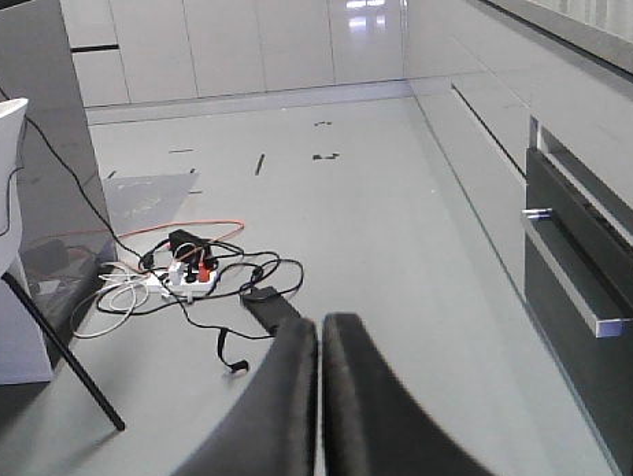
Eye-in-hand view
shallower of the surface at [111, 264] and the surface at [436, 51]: The surface at [111, 264].
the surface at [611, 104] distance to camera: 3 feet.
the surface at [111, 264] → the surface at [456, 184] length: 4 feet.
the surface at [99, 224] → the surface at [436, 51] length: 5 feet.
